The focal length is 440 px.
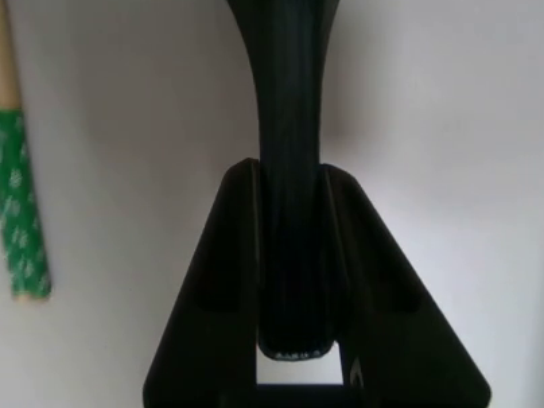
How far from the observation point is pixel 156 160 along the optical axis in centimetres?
16.4

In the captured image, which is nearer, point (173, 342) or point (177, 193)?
point (173, 342)

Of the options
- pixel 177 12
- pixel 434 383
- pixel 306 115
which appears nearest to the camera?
pixel 434 383

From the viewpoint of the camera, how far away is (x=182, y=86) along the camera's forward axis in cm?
15.5

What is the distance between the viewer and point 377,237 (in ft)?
0.321

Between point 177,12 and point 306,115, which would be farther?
point 177,12

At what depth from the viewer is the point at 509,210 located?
181 millimetres

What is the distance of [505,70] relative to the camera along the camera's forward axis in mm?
163

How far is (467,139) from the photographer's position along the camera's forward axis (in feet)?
0.558

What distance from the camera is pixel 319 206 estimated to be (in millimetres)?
113

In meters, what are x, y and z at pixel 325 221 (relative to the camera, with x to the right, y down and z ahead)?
(0.013, 0.004, 0.108)

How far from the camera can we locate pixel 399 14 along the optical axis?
0.502 ft

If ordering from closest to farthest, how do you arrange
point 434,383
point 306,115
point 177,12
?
point 434,383
point 306,115
point 177,12

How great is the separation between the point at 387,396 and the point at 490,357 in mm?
162

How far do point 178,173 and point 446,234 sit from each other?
0.363 ft

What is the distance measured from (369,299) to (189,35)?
110 millimetres

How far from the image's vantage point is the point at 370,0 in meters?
0.150

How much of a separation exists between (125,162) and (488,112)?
13.8 centimetres

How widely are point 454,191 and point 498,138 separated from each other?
26mm

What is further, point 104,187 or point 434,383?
point 104,187

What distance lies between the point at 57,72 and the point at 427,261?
16.1 cm

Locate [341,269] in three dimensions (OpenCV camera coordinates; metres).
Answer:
(0.014, 0.014, 0.092)

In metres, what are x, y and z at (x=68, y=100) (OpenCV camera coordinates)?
(-0.073, -0.037, 0.154)
